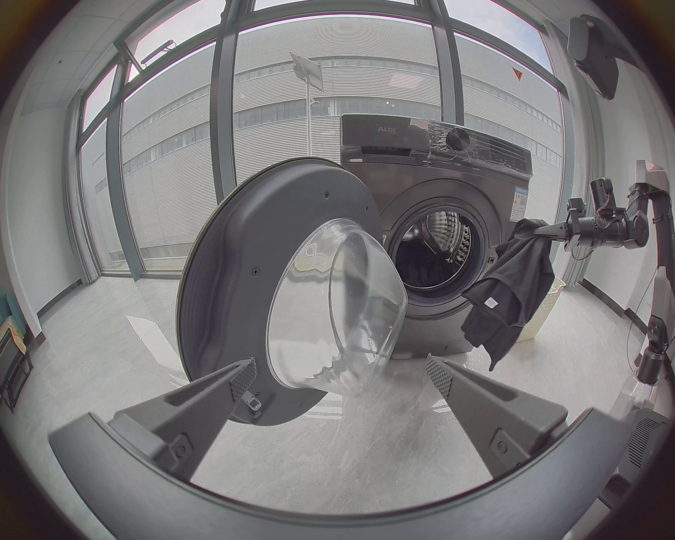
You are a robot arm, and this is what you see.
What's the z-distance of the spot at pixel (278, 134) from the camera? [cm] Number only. 98.4
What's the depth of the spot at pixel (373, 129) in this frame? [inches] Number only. 14.1
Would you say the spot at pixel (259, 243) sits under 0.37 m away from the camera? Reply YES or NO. YES
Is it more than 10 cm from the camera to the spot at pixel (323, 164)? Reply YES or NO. YES
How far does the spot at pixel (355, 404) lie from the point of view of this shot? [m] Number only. 0.544
